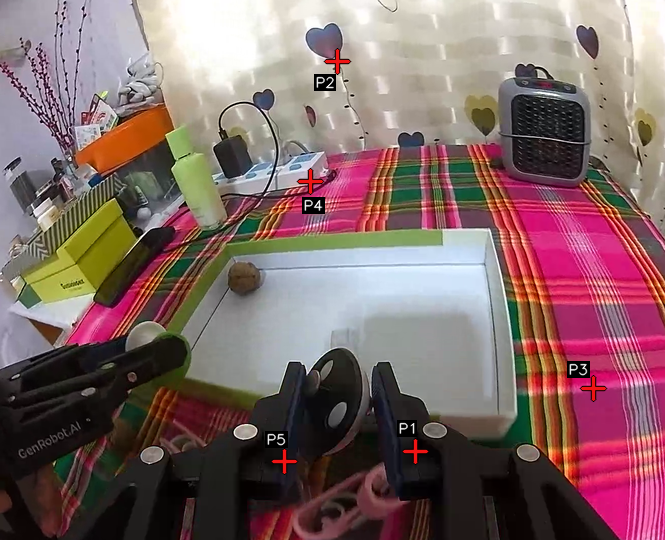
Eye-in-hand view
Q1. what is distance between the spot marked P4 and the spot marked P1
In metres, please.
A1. about 0.419 m

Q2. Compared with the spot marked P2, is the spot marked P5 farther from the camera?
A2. nope

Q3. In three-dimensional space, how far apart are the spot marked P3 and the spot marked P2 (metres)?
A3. about 0.544 m

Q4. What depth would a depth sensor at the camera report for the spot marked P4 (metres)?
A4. about 0.445 m

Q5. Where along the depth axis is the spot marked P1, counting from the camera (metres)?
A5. about 0.070 m

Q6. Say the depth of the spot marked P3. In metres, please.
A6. about 0.131 m

